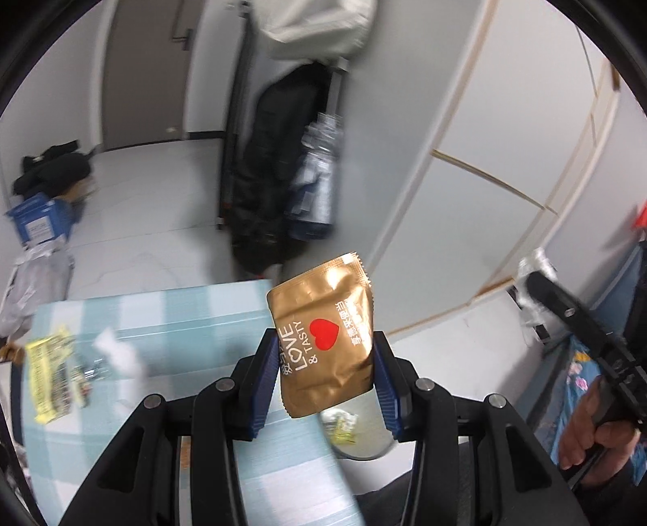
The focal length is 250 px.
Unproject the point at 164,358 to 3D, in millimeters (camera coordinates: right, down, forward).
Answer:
(-199, 116, 252)

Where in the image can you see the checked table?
(169,324)

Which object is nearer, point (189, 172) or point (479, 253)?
point (479, 253)

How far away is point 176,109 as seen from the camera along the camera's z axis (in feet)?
5.265

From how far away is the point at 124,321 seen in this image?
0.856 ft

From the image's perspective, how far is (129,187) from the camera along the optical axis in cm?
115.3

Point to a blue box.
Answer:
(39, 219)

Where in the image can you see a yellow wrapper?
(51, 373)

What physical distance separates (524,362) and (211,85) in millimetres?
3001

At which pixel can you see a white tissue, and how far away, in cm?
(120, 353), 21.5 cm

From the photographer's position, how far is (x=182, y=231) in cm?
101.0

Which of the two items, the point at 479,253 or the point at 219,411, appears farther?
the point at 479,253

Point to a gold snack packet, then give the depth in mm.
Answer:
(324, 341), 106 mm

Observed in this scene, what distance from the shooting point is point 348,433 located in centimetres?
53.7

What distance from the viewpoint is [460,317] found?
1.089m

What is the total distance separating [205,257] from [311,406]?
96.8 cm

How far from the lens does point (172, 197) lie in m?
1.174

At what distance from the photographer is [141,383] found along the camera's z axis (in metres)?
0.217

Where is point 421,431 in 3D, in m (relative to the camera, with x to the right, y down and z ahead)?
(0.029, 0.049, 0.058)

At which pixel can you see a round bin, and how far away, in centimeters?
(356, 430), 54.4 centimeters

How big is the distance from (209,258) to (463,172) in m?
0.922

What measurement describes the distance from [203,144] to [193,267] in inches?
57.32

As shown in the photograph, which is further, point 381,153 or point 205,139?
point 205,139
